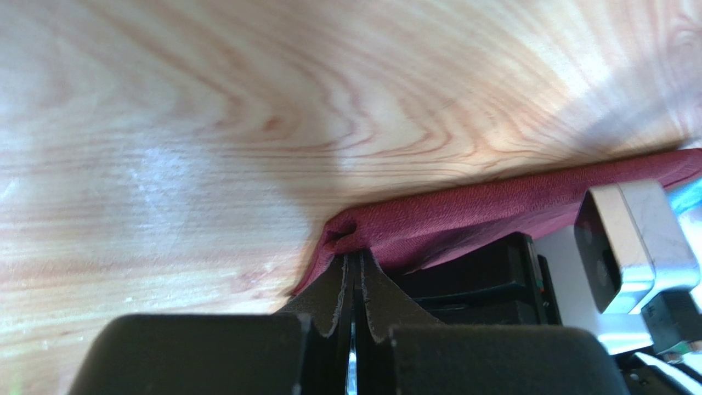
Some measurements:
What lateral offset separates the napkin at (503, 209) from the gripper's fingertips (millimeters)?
63 to the right
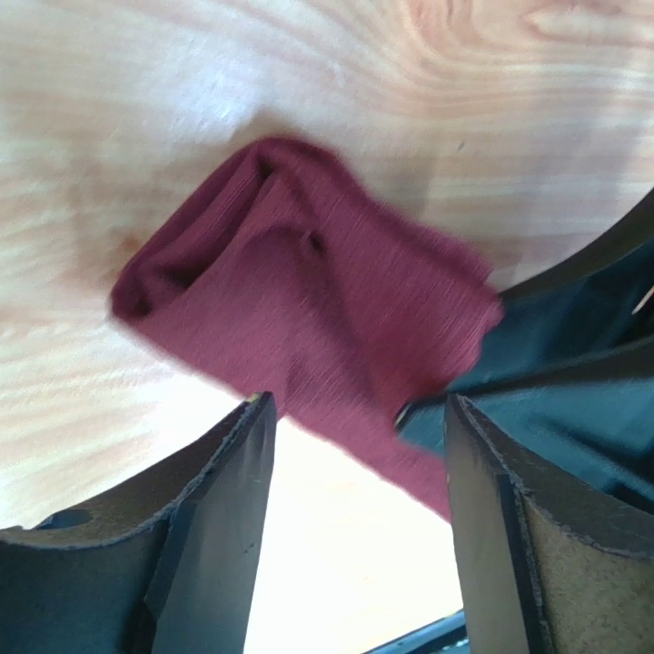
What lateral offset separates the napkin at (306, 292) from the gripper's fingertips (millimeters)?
17 to the left
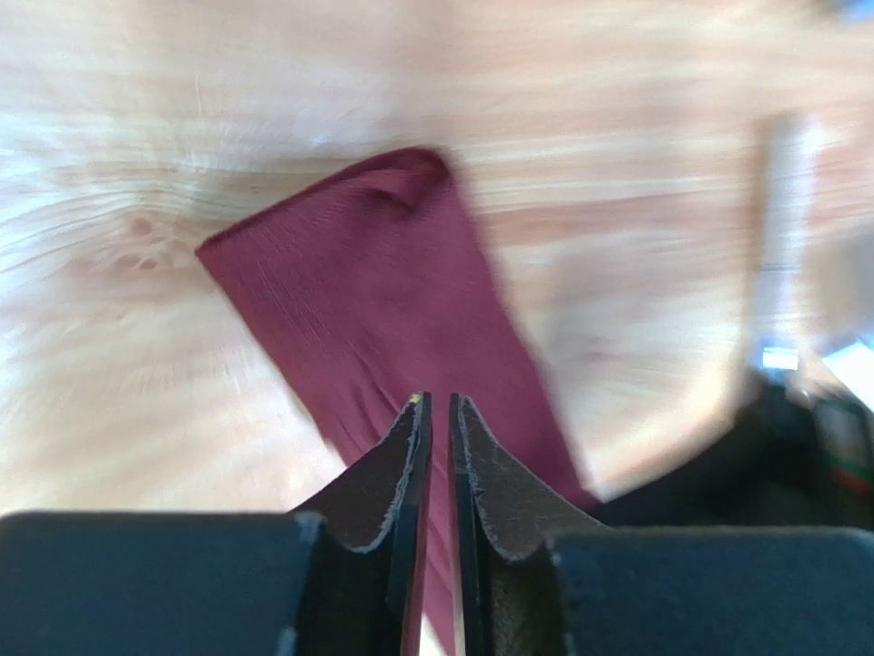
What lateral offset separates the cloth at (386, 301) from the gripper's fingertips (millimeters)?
20 to the left
